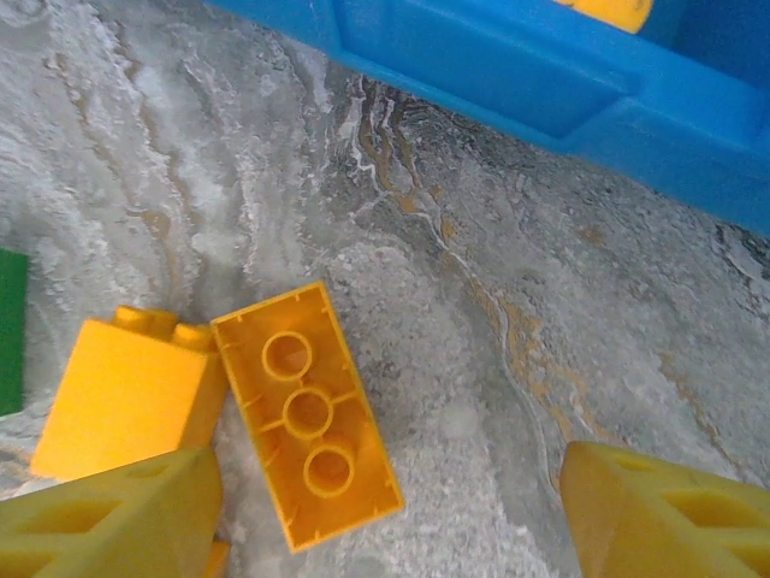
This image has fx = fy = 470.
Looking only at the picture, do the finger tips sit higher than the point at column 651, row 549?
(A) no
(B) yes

B

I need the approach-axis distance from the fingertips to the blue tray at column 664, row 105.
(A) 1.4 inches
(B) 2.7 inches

A

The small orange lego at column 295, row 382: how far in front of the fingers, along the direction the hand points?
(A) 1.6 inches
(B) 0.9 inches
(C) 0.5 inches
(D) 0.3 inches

A

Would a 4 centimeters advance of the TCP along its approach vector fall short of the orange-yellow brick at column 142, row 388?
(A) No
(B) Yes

A

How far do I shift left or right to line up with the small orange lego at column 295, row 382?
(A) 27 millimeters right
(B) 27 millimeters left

B

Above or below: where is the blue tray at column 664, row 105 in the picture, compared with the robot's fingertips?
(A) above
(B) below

A

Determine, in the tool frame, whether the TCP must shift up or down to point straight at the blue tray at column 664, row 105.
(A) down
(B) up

B

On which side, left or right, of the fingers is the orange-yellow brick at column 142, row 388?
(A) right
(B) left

B

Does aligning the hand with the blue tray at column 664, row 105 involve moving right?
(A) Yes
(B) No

A

